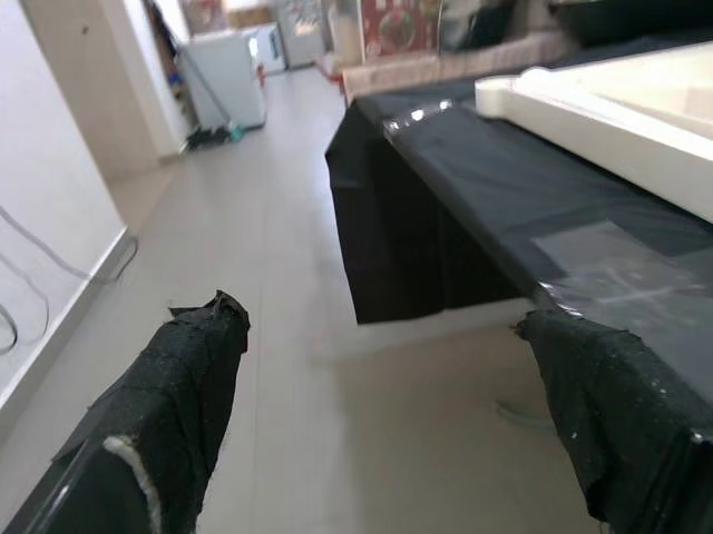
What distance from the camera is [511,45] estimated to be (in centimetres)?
107.2

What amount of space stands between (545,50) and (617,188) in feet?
3.085

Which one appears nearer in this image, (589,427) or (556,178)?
(589,427)

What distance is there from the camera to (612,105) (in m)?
0.359

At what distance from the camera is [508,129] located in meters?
0.455

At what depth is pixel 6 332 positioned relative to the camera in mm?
1203

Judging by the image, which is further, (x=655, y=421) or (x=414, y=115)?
(x=414, y=115)

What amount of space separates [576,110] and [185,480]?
40.0cm

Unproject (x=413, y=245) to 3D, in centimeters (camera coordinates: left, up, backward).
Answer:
(-10.2, 4.9, -88.3)

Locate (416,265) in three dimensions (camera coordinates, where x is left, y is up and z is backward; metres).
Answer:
(-0.111, 0.010, -0.917)

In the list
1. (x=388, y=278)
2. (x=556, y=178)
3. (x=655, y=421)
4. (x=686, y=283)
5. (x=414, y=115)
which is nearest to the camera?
(x=655, y=421)

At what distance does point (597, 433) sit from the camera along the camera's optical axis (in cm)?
7.6

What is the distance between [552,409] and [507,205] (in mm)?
241

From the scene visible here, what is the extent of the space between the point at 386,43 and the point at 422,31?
9.0 centimetres

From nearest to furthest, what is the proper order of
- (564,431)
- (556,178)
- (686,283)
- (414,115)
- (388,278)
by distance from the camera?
(564,431)
(686,283)
(556,178)
(414,115)
(388,278)

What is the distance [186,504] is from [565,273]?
218 millimetres

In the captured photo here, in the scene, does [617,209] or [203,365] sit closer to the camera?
[203,365]

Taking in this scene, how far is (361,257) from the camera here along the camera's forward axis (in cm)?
89.1

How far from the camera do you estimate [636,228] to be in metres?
0.264

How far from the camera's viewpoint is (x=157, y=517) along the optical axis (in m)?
0.064

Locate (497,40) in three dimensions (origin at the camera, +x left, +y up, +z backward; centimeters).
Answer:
(-32.6, 55.1, -107.3)

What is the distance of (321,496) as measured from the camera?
894 mm
